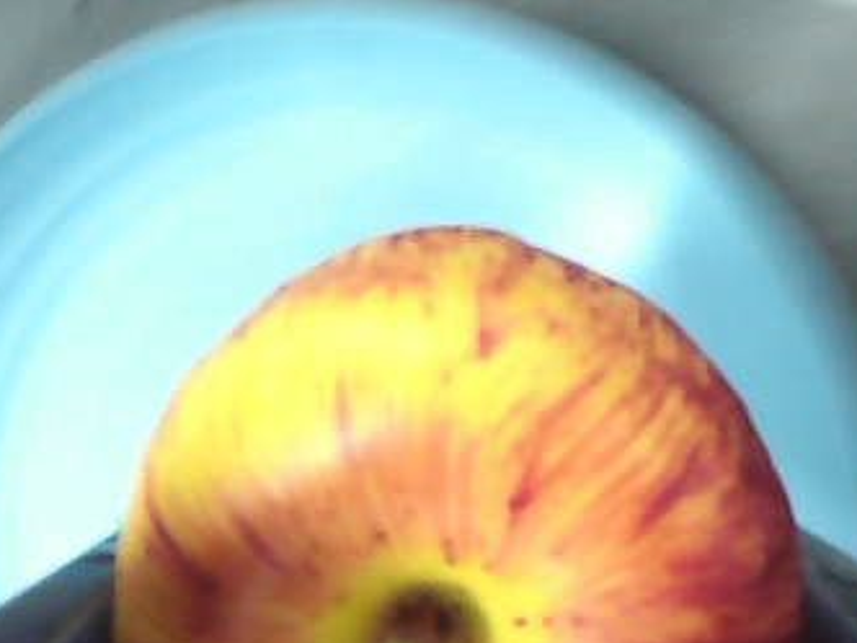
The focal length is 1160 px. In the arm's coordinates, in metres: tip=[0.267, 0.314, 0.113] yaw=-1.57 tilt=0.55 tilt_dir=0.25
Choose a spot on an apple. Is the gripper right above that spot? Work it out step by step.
Apple: at (463, 574)
Spot straight below the gripper: (458, 549)
Gap right in the picture: about 0.006 m
Gap up in the picture: about -0.001 m
Picture right, in the arm's axes = (cos(yaw), sin(yaw)) = (cos(-1.57), sin(-1.57)) = (0.001, -1.000)
Picture up, in the arm's axes = (-sin(yaw), cos(yaw)) = (1.000, 0.001)
Move = gap right * picture right + gap up * picture up = 0.006 * (0.001, -1.000) + (-0.001) * (1.000, 0.001) = (-0.001, -0.006) m
Goal = tip + move = (0.267, 0.314) + (-0.001, -0.006) = (0.266, 0.308) m
Length of the move = sqrt((-0.001)^2 + (-0.006)^2) = 0.006 m
Lined up (within 0.02 m)? 0.006 < 0.02, so yes
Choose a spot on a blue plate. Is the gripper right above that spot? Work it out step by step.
Blue plate: at (3, 380)
Spot straight below the gripper: (458, 549)
Gap right in the picture: about -0.109 m
Gap up in the picture: about 0.030 m
Picture right, in the arm's axes = (cos(yaw), sin(yaw)) = (cos(-1.57), sin(-1.57)) = (0.001, -1.000)
Picture up, in the arm's axes = (-sin(yaw), cos(yaw)) = (1.000, 0.001)
Move = gap right * picture right + gap up * picture up = -0.109 * (0.001, -1.000) + 0.030 * (1.000, 0.001) = (0.030, 0.109) m
Goal = tip + move = (0.267, 0.314) + (0.030, 0.109) = (0.297, 0.423) m
Length of the move = sqrt(0.030^2 + 0.109^2) = 0.113 m
Lined up (within 0.02 m)? 0.113 >= 0.02, so no
